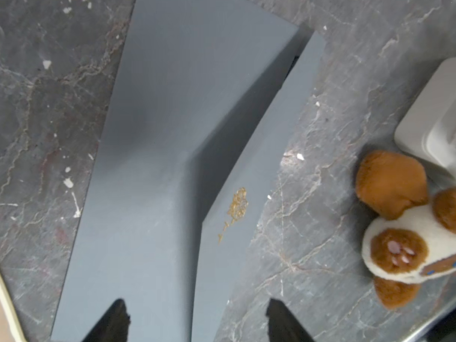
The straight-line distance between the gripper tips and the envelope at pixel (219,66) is 11 cm.
